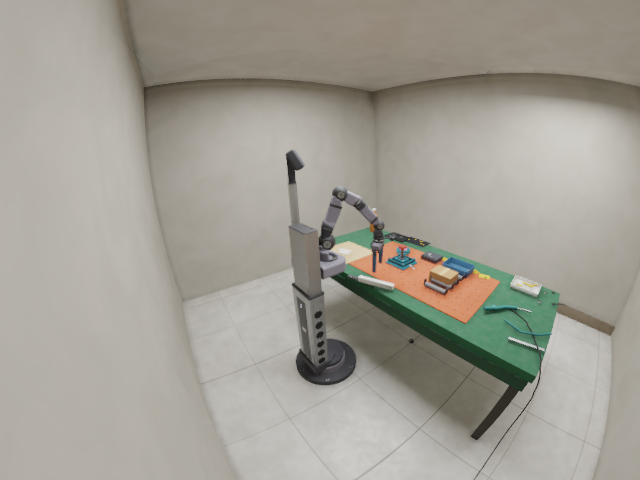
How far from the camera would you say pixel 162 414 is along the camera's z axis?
51.6cm

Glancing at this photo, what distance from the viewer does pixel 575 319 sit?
152.7cm

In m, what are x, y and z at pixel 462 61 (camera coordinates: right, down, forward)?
(1.436, -1.799, 1.692)

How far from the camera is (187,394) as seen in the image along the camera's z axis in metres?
0.969

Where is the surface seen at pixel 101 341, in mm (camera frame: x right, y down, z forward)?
(-497, 231, 361)

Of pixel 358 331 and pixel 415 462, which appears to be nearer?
pixel 415 462

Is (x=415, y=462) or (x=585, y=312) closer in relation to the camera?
(x=415, y=462)

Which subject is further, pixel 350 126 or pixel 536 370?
pixel 350 126

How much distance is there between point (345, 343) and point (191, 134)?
8.502 feet

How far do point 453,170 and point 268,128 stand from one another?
235.3cm

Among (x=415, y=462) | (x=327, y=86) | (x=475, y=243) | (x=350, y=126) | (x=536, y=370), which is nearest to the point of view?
(x=536, y=370)

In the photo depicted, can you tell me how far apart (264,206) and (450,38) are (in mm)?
2692

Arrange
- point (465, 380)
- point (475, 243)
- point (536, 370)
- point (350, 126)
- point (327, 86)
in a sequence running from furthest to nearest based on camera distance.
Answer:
point (350, 126), point (327, 86), point (475, 243), point (465, 380), point (536, 370)

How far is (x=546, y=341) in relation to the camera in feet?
2.559

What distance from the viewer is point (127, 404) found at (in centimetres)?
34.4

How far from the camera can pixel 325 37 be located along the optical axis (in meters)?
1.498

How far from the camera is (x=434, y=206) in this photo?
10.072 feet

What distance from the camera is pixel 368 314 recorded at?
91.94 inches

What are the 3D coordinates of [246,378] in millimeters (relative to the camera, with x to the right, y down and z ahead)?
(-572, 1077, 1627)

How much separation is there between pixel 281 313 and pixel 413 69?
3.107 metres

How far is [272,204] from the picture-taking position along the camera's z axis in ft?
9.845

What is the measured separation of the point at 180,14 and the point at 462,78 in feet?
9.566

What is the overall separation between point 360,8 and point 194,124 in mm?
2004
